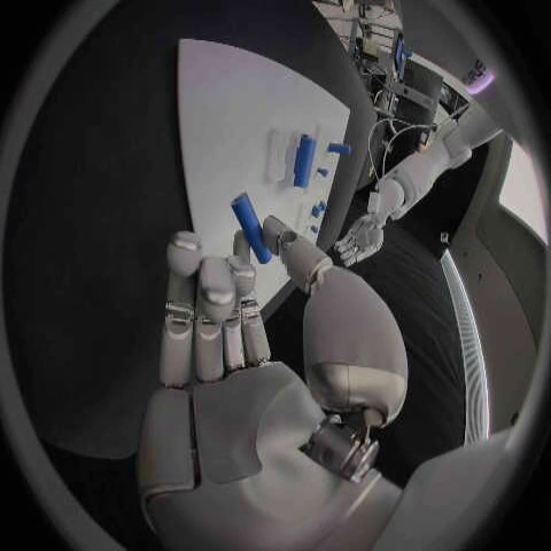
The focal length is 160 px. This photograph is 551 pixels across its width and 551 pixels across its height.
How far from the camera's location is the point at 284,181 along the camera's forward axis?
22.7 cm

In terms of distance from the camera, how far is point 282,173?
215mm

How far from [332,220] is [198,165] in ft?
1.88

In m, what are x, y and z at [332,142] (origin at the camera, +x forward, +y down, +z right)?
(0.275, -0.229, 0.132)

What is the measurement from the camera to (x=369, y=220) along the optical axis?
430mm

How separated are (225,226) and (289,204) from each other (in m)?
0.13

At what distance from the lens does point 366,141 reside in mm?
472

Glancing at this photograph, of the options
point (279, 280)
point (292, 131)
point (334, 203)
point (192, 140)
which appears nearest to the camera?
point (192, 140)

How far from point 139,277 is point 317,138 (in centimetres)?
31.3

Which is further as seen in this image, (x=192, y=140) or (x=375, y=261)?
(x=375, y=261)

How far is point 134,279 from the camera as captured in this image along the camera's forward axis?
122mm

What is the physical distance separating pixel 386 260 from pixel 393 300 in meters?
0.49

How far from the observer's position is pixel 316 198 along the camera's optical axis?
33.9cm

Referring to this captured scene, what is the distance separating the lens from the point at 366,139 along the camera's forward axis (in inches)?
18.04

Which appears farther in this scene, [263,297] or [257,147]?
[263,297]

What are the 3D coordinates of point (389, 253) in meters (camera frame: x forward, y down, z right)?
(1.526, -0.204, 1.413)

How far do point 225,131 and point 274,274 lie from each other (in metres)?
0.27

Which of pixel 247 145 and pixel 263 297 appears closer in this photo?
pixel 247 145

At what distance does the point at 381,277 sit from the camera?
49.02 inches

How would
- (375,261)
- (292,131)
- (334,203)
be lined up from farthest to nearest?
(375,261) > (334,203) > (292,131)

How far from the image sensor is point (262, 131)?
0.15 m

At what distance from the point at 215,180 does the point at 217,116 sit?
0.05 m

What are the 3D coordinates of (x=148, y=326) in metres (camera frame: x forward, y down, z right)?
(0.156, 0.053, -0.157)
